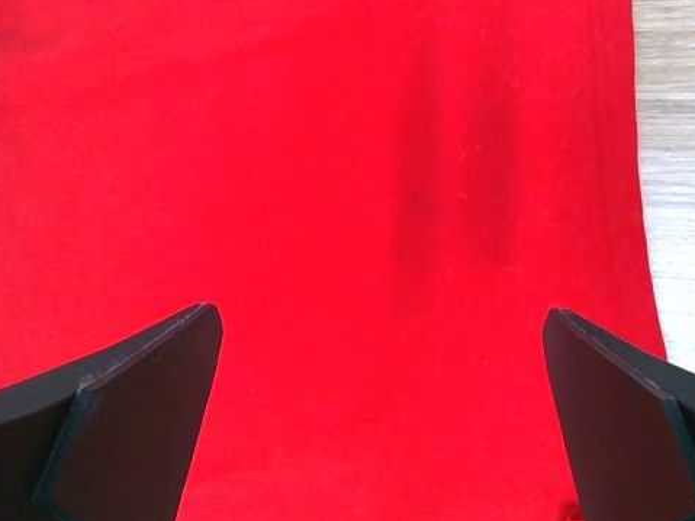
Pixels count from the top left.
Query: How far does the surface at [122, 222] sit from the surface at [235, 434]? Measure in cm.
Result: 14.8 cm
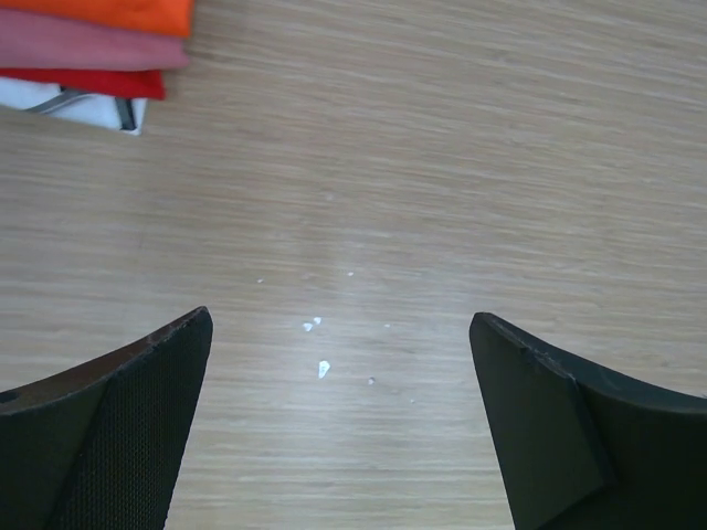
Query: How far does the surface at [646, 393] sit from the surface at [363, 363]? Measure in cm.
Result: 33.4 cm
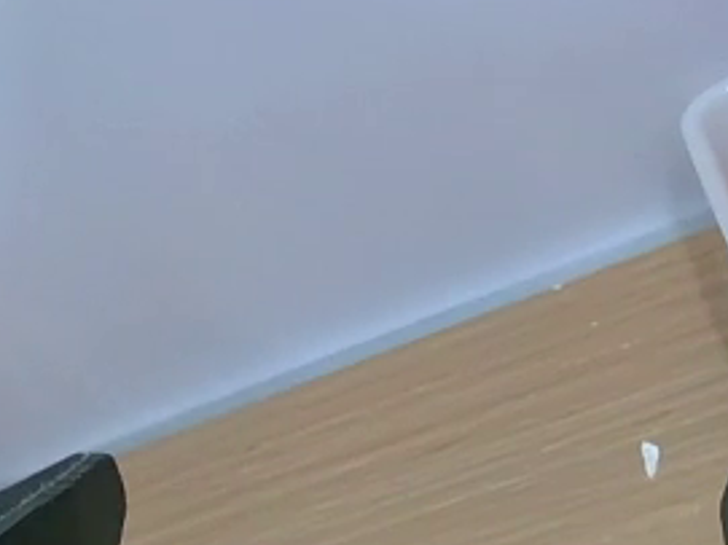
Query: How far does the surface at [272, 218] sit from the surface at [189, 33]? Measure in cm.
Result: 15.3 cm
